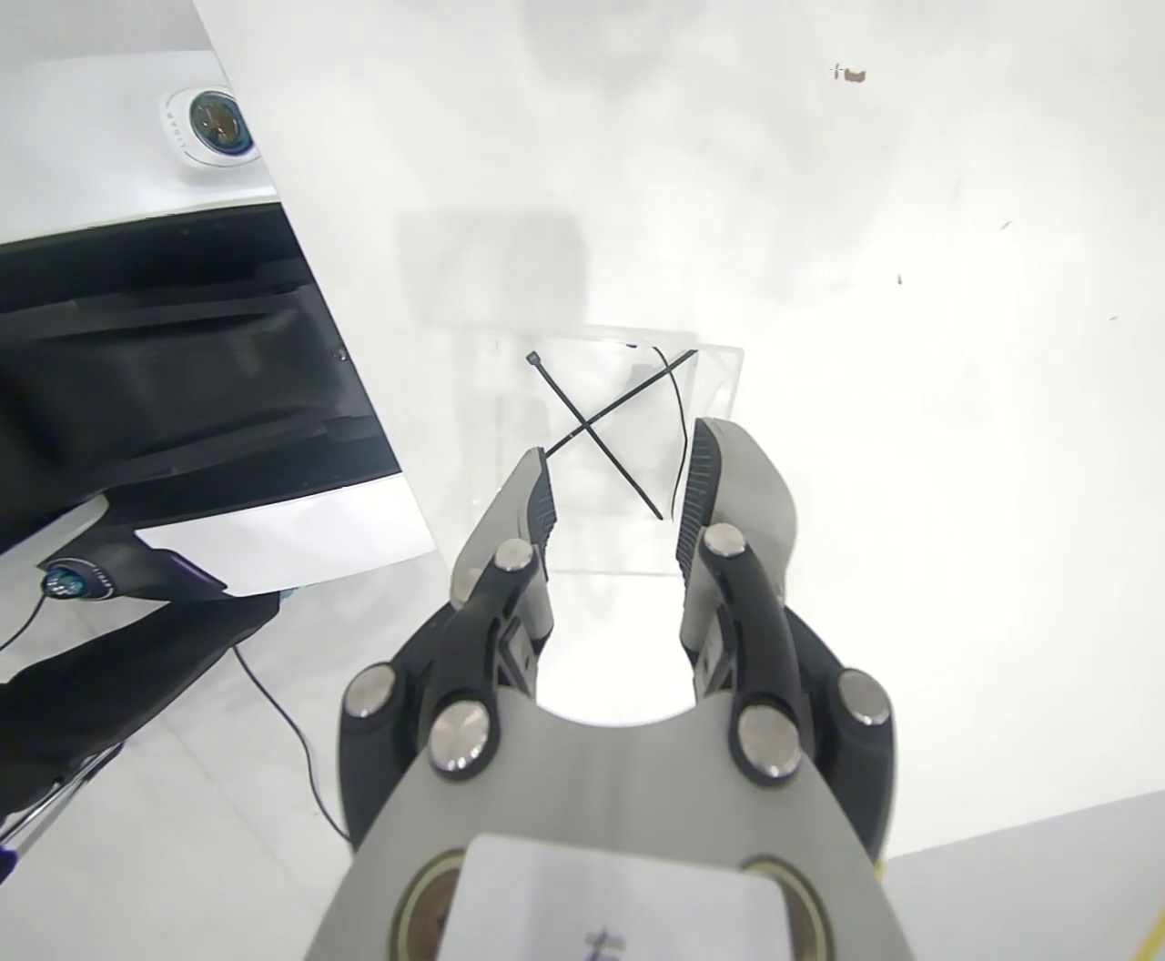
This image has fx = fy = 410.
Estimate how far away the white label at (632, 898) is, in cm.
4.5
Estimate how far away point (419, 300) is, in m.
0.160
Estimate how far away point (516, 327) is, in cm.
16.7
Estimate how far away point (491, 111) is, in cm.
14.3
